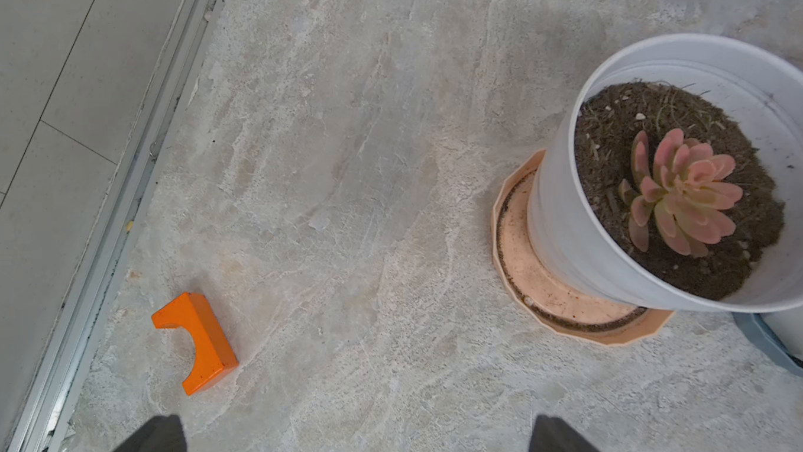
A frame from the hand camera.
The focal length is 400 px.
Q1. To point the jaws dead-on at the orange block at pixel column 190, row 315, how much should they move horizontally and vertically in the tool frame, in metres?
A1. left 0.116; down 0.098

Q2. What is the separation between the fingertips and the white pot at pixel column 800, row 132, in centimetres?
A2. 26.1

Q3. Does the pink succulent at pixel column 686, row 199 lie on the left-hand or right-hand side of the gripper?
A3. right

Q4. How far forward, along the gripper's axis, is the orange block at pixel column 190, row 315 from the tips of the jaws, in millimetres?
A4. 151

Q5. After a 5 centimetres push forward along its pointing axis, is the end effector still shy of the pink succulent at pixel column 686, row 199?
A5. Yes

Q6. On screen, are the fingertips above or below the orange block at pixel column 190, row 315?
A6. Below

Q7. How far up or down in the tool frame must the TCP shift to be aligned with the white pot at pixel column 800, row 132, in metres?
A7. up 0.029

